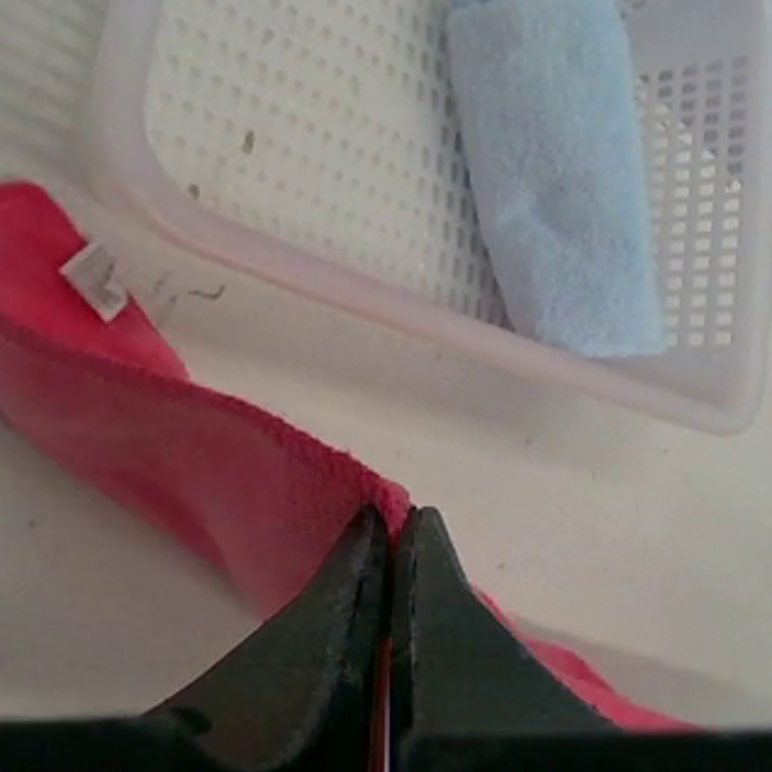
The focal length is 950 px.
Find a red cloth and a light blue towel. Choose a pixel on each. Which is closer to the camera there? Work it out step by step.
Red cloth: pixel (3, 281), depth ≈ 31.5 cm
Light blue towel: pixel (539, 42), depth ≈ 43.2 cm
Compare the depths: 31.5 < 43.2
Closer: red cloth
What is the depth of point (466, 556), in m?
0.47
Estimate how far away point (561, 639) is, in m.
0.51
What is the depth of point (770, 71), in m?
0.50
